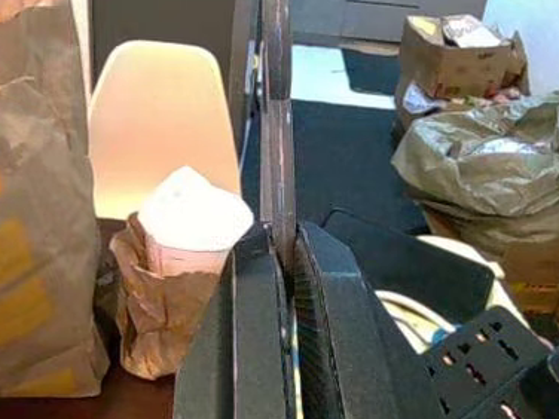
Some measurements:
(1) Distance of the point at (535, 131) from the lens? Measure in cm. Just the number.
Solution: 172.1
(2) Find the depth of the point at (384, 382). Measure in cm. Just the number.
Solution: 7.3
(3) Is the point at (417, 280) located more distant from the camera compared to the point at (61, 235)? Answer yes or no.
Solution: yes
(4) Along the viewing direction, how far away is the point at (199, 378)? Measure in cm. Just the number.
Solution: 7.5
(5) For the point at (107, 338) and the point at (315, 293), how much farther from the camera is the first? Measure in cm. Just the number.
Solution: 41.0
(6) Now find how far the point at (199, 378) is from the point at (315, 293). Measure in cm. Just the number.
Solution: 2.1
